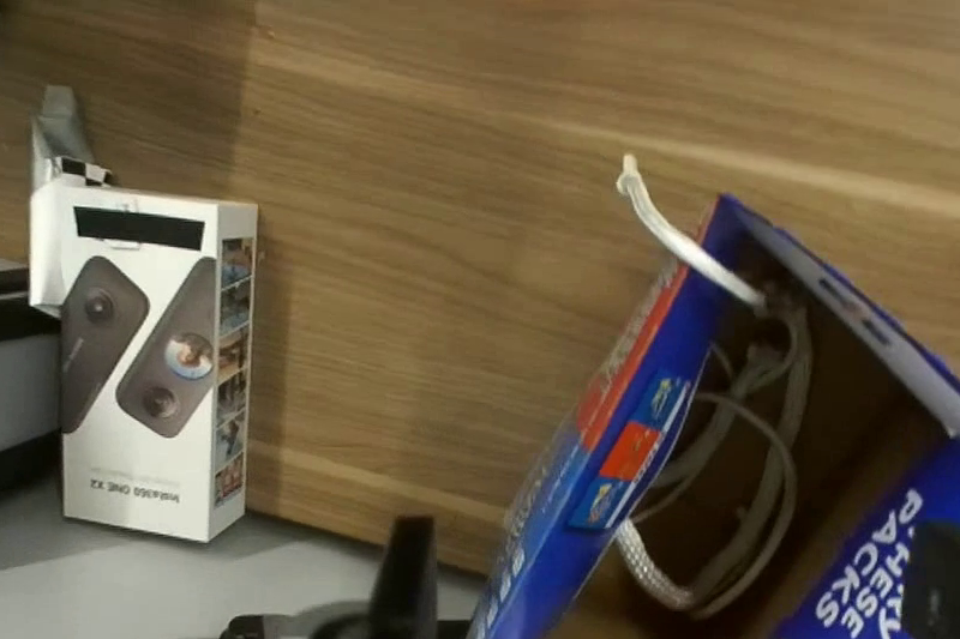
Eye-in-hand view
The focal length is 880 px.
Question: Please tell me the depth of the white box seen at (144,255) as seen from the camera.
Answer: about 58.0cm

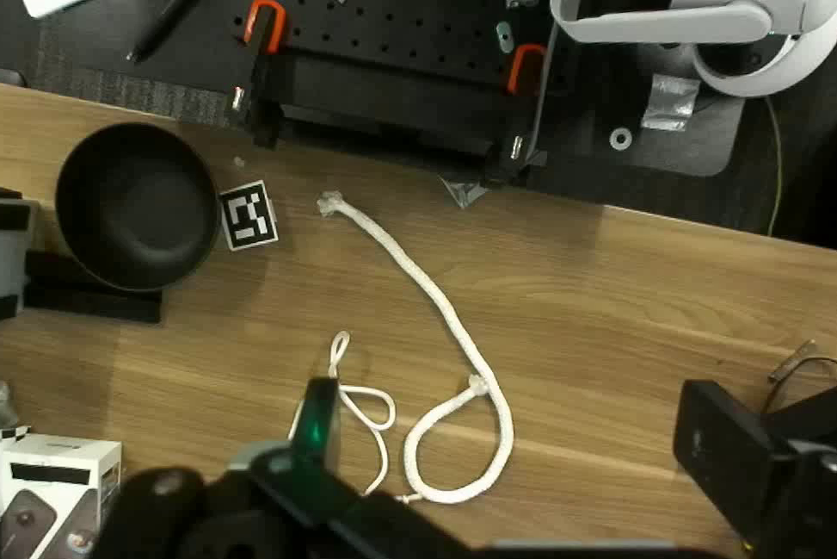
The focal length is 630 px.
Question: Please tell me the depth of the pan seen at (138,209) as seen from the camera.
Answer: about 71.0cm

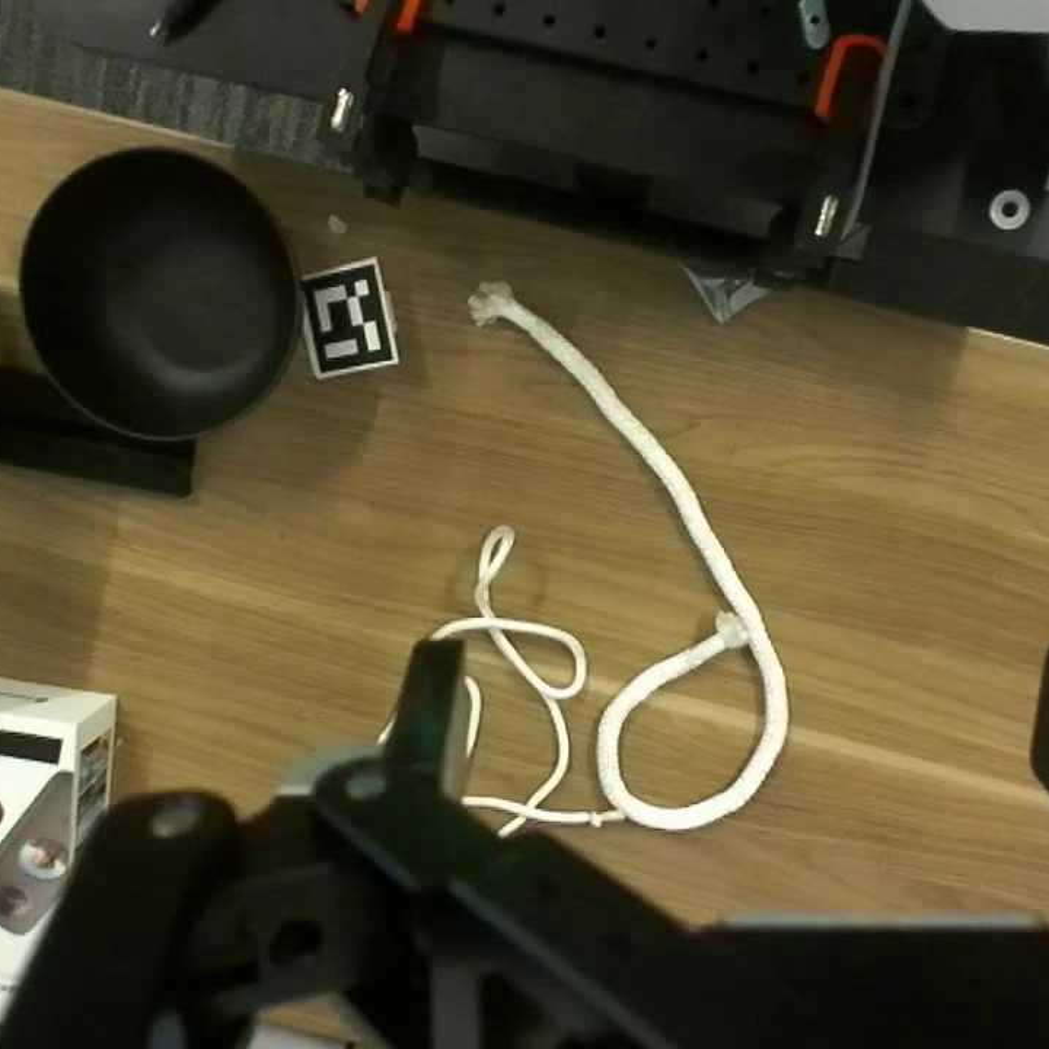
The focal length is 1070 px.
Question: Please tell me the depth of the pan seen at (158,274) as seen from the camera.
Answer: about 69.5cm

